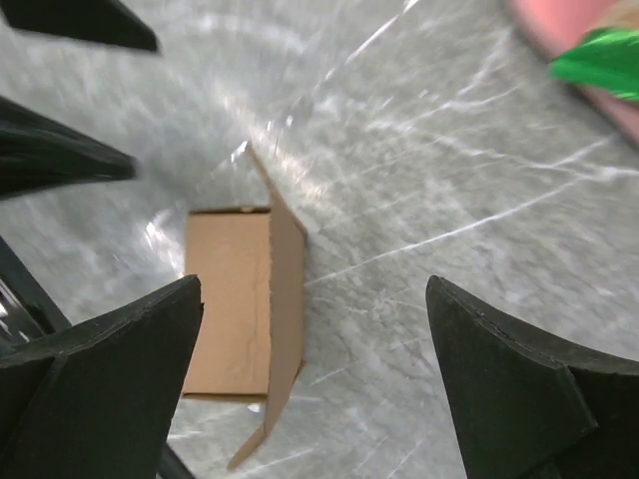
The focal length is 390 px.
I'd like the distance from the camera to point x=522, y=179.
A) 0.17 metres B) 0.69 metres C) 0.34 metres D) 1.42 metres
C)
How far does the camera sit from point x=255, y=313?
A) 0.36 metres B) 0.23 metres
B)
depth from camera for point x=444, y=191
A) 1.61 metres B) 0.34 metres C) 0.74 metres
B)
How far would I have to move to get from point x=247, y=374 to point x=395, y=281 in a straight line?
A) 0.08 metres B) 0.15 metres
B)
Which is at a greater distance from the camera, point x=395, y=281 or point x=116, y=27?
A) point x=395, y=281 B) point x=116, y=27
A)
